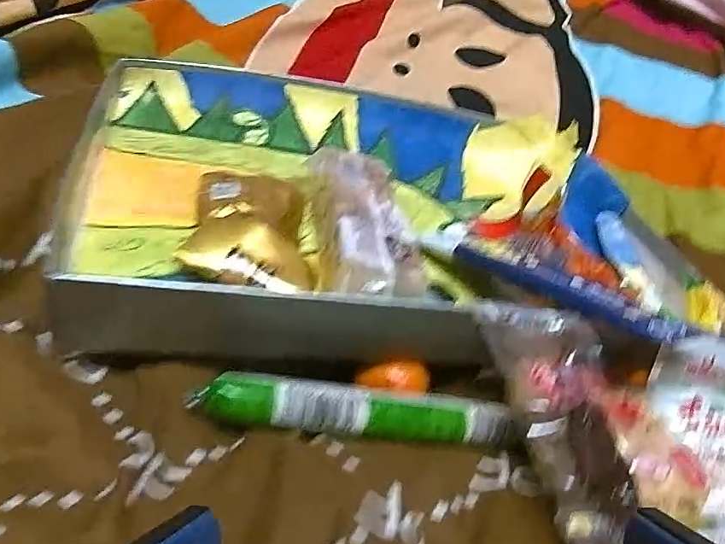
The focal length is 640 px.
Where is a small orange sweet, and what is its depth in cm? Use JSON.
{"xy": [394, 376], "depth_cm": 27.6}
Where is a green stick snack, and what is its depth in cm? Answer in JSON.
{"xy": [351, 412], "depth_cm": 23.8}
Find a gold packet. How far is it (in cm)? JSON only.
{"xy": [240, 246], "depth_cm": 27.0}
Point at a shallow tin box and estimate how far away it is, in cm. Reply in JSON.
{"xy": [266, 318], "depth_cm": 23.7}
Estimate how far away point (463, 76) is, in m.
0.532
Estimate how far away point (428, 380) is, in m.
0.288
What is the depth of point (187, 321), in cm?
22.6
